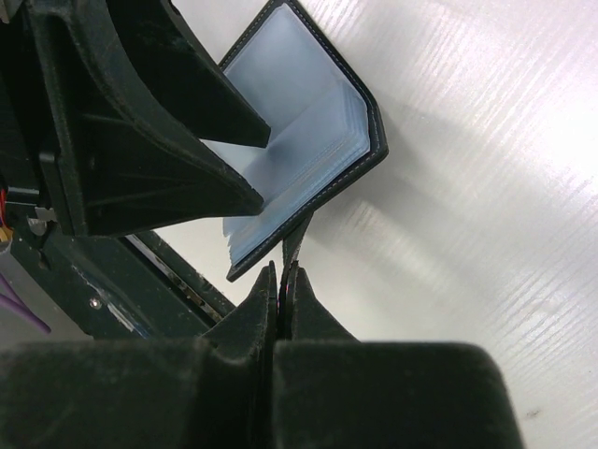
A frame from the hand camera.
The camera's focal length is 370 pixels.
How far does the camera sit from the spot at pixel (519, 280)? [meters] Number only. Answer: 0.19
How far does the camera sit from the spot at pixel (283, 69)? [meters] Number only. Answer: 0.21
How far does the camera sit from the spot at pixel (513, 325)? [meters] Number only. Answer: 0.20
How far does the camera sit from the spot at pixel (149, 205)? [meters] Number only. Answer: 0.16
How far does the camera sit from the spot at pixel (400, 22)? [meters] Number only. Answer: 0.19
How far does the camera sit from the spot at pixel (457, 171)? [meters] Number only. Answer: 0.19
